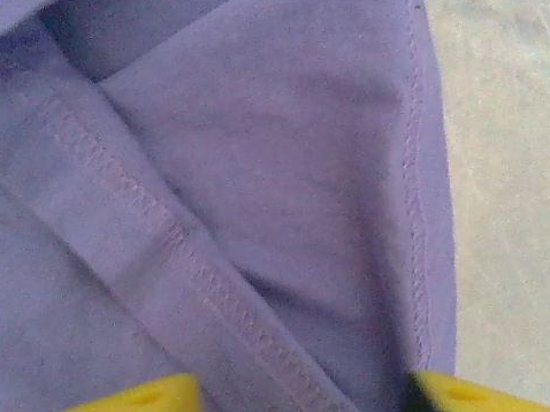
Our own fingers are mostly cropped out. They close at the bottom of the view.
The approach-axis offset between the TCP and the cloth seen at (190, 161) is 4 cm.
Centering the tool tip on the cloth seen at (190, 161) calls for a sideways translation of 3 cm left.
